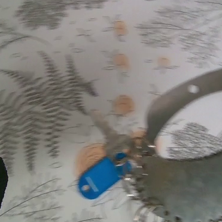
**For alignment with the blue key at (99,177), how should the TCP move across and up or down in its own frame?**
Just 1.5 cm to the left and 8.6 cm down.

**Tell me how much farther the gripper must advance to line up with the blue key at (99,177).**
The blue key at (99,177): 7.2 cm.

